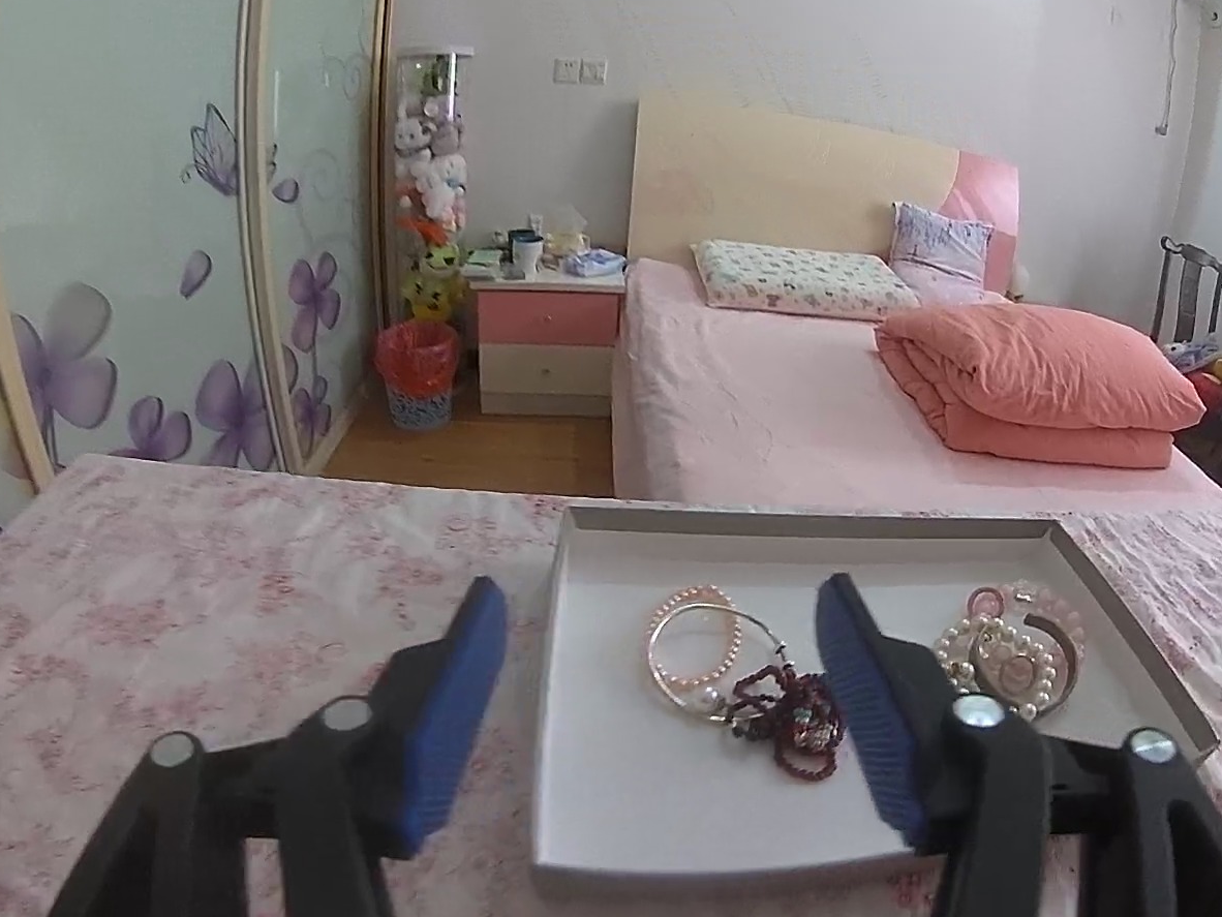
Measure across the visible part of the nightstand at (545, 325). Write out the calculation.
Real size ≈ 45.4 cm
Edges: (544, 414), (547, 272)
Size in the image = √((547 − 544)² + (414 − 272)²) = 142 px
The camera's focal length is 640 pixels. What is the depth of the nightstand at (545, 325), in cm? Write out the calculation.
Depth = focal length × real size / size in the image = 640 × 45.4 / 142 = 204.6 cm
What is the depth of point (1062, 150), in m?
2.075
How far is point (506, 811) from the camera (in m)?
0.214
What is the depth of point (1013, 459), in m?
1.169
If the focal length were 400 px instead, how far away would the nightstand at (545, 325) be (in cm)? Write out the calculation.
Depth = focal length × real size / size in the image = 400 × 45.4 / 142 = 127.9 cm
